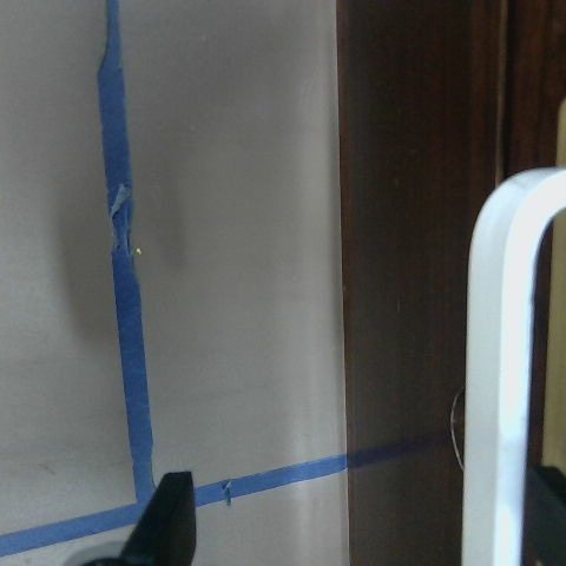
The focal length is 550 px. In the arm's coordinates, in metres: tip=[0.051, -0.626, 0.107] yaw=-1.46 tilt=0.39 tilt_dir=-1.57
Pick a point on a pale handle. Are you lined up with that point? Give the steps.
Pale handle: pixel (498, 354)
Spot straight below the gripper: (252, 371)
Error right in the picture ≈ 0.012 m
Error up in the picture ≈ 0.049 m
Picture right, in the arm's axes = (cos(yaw), sin(yaw)) = (cos(-1.46), sin(-1.46)) = (0.111, -0.994)
Picture up, in the arm's axes = (-sin(yaw), cos(yaw)) = (0.994, 0.111)
Move = error right × picture right + error up × picture up = 0.012 × (0.111, -0.994) + 0.049 × (0.994, 0.111) = (0.050, -0.006) m
New position = tip + move = (0.051, -0.626) + (0.050, -0.006) = (0.101, -0.632) m
Length of the move = √(0.050² + (-0.006)²) = 0.050 m
Lined up (within 0.02 m)? 0.050 ≥ 0.02, so no
